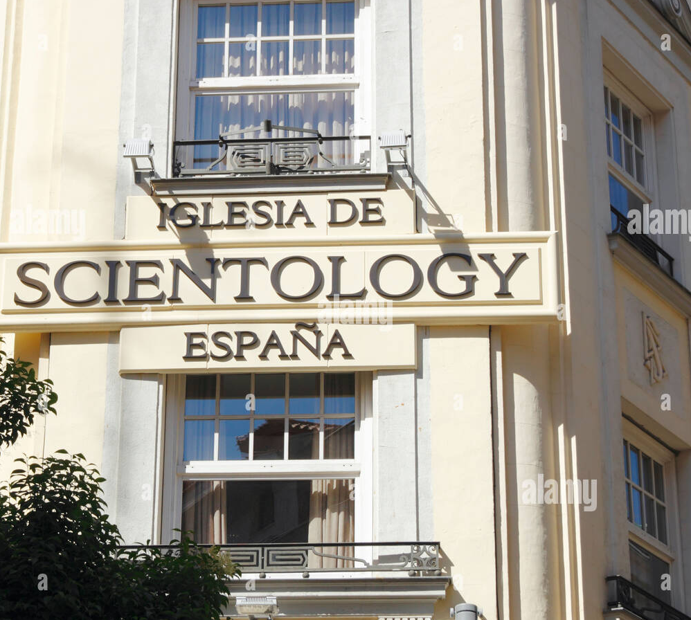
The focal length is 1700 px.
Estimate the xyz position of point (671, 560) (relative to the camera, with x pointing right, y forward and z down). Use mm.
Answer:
(3180, 16529, 2437)

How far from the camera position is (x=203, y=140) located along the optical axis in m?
16.1

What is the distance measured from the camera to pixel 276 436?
49.2ft

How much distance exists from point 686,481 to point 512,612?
11.9 ft

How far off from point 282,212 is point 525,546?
12.4 ft

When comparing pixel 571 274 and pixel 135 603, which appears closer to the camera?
pixel 135 603

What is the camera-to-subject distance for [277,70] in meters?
16.7

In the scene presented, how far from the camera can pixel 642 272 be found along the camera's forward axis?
16870 millimetres

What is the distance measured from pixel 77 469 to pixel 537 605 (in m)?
4.58

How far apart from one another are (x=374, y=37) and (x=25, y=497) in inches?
243

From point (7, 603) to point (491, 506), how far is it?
4.87m

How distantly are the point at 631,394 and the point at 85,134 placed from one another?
18.7 feet

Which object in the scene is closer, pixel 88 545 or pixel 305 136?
pixel 88 545

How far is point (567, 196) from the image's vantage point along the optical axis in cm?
1593

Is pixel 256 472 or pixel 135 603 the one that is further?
pixel 256 472

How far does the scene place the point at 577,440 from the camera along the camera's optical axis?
14.9 m

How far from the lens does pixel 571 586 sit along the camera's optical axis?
46.8ft

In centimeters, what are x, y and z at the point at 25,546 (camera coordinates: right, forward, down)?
(-205, 1090, 152)

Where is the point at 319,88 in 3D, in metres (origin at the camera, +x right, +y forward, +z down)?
(-0.25, 16.49, -2.14)

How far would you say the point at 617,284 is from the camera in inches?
652

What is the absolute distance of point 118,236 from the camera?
1546 cm
